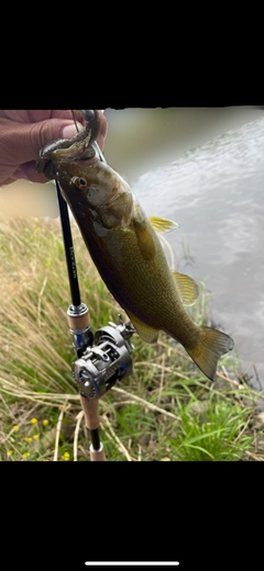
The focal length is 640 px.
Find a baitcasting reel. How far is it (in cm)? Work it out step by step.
Position in the image: (103, 359)
Endpoints: (83, 395), (127, 323)
Span in pixels = √((127 - 83)² + (395 - 323)²) = 84 px
Physical span ≈ 10.2 cm
Depth = focal length × physical span / span in pixels = 640 × 10.2 / 84 = 77.7 cm
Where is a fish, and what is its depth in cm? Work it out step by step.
Position in the image: (130, 249)
Endpoints: (57, 142), (213, 379)
Span in pixels = √((213 - 57)² + (379 - 142)²) = 284 px
Physical span ≈ 23.5 cm
Depth = focal length × physical span / span in pixels = 640 × 23.5 / 284 = 53.0 cm
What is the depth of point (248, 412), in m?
1.022
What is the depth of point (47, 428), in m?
1.070
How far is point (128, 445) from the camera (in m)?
1.036
